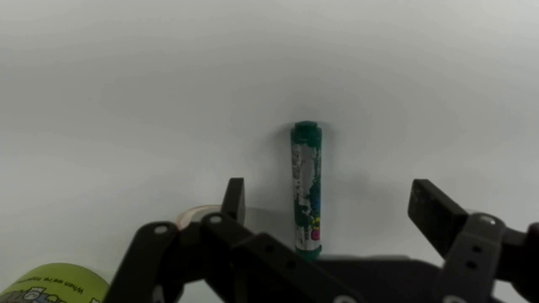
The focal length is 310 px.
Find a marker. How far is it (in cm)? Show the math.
Pixel: (307, 185)
Edges: (292, 190), (321, 190)
Span in the image = 321 - 292 = 29 px
Real span ~ 1.9 cm
Depth = focal length * real span / span in the image = 310 * 1.9 / 29 = 20.3 cm
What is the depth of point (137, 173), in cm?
21.1
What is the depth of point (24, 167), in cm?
20.9
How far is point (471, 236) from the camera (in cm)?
9.8
